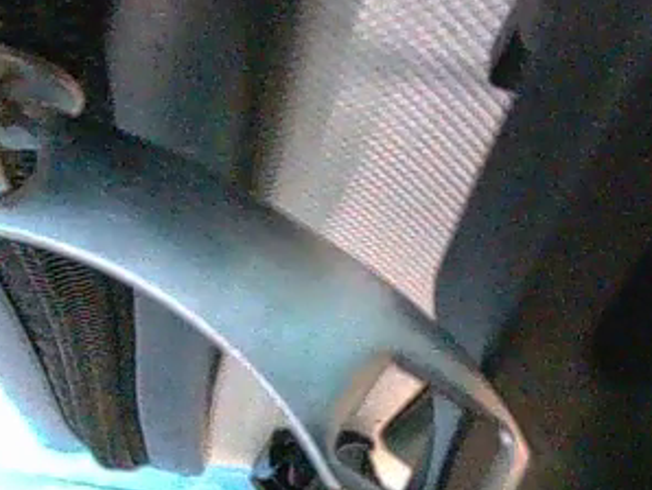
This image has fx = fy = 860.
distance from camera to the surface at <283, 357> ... 6.8 cm.
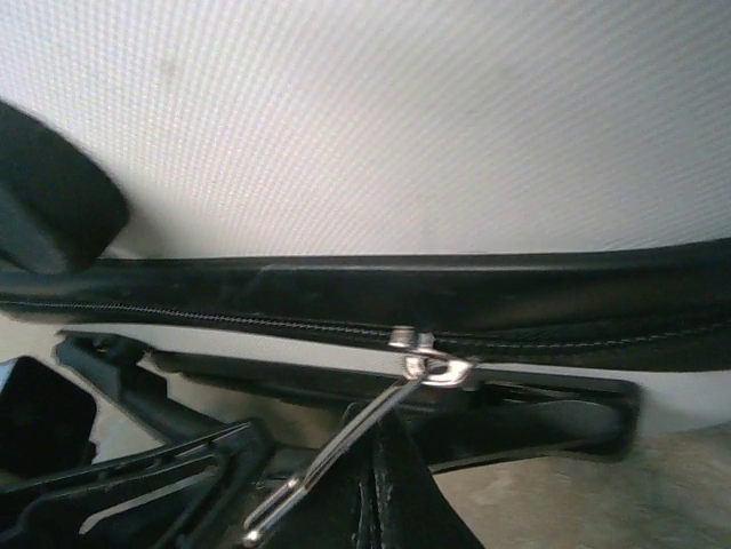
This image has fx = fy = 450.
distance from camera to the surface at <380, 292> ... 7.3 cm.
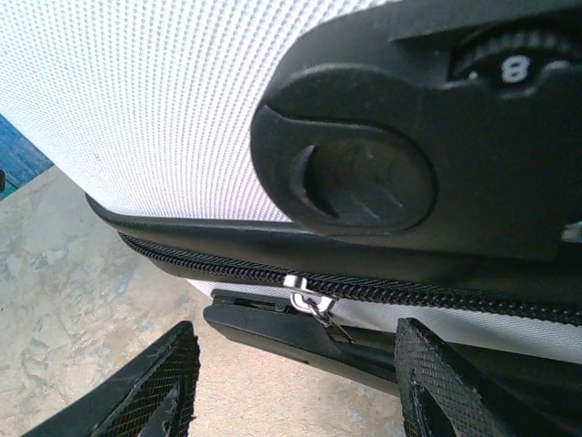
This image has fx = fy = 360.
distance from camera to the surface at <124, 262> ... 29.9 cm.
